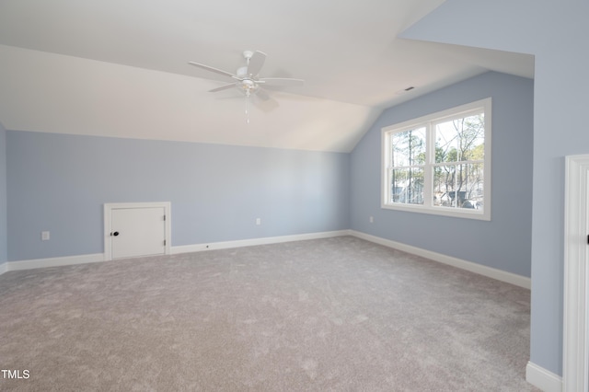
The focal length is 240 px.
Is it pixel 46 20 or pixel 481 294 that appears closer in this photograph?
pixel 46 20

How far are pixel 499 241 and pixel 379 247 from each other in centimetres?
189

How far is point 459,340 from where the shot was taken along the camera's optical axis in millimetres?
1902

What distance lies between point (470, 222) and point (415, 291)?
1.45m

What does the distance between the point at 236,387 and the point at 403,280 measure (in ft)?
7.90

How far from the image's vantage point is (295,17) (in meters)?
2.14

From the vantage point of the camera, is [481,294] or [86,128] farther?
[86,128]

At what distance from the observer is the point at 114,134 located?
12.9 ft

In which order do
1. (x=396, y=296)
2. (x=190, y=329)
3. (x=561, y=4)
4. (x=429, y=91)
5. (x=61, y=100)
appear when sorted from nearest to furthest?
(x=561, y=4)
(x=190, y=329)
(x=396, y=296)
(x=61, y=100)
(x=429, y=91)

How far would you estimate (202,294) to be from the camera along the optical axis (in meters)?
2.71

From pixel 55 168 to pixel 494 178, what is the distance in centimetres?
619

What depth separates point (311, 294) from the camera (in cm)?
274

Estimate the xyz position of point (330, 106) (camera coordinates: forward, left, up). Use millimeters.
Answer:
(4453, -664, 1639)

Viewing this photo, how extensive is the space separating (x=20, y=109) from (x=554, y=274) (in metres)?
5.69

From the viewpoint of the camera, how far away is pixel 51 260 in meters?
3.62

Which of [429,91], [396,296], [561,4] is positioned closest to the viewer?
[561,4]

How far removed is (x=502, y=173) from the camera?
3.08 m

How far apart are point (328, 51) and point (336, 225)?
13.0ft

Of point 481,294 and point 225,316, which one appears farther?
point 481,294

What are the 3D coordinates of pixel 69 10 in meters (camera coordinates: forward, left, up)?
(2.04, 1.88, 1.55)

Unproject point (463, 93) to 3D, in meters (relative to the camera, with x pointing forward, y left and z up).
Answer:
(3.46, -2.40, 1.46)

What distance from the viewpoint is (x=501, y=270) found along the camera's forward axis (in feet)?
10.1

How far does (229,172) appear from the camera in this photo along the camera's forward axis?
477 centimetres
